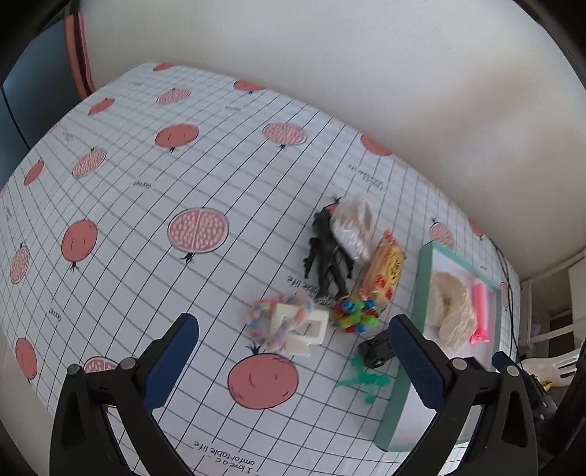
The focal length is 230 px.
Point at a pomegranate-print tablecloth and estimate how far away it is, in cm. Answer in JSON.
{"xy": [146, 205], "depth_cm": 23.4}
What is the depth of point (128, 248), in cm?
21.0
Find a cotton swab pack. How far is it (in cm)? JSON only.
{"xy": [353, 227], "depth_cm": 22.2}
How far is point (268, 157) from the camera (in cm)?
30.4
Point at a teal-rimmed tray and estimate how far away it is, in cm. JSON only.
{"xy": [419, 282], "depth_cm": 27.3}
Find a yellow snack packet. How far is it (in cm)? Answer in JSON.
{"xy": [382, 276], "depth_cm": 23.4}
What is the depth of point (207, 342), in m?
0.199
